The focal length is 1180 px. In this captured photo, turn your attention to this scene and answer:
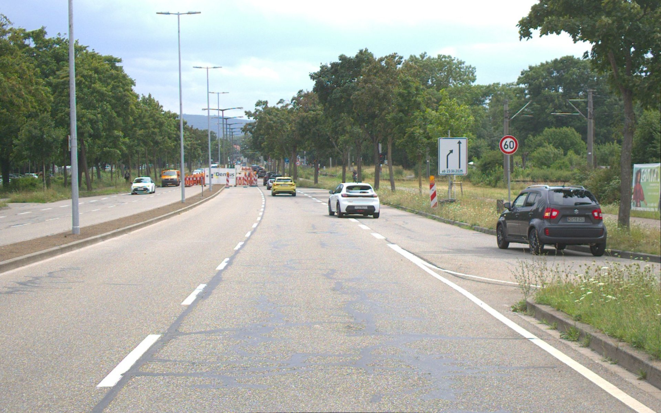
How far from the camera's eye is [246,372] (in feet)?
31.4

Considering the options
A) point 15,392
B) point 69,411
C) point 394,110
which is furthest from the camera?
point 394,110

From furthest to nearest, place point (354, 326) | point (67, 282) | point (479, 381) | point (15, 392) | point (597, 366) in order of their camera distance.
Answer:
point (67, 282)
point (354, 326)
point (597, 366)
point (479, 381)
point (15, 392)

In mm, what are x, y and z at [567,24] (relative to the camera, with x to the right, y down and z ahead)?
(5729, -4228, 28204)

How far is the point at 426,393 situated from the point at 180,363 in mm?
2287

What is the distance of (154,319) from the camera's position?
1296 cm

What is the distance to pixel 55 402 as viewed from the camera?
325 inches

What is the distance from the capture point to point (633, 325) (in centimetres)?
1042

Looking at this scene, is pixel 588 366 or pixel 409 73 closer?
pixel 588 366

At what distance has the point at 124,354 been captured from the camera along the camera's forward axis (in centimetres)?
1043

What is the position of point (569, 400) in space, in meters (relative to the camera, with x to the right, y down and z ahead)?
(1.71, 1.40, 8.36)

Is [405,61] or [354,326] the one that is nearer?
[354,326]

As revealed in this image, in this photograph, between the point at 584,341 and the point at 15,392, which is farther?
the point at 584,341

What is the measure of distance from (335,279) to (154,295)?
3.62m

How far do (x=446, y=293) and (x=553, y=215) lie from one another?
10567 mm

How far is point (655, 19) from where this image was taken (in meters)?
29.8

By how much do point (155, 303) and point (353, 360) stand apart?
5.14 metres

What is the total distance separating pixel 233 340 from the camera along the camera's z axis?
11.4 metres

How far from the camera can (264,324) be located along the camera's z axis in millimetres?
12666

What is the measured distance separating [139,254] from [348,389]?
611 inches

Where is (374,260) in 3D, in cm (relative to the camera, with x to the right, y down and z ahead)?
(90, 114, 2308)

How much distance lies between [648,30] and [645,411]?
69.6 feet

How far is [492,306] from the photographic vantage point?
14675mm
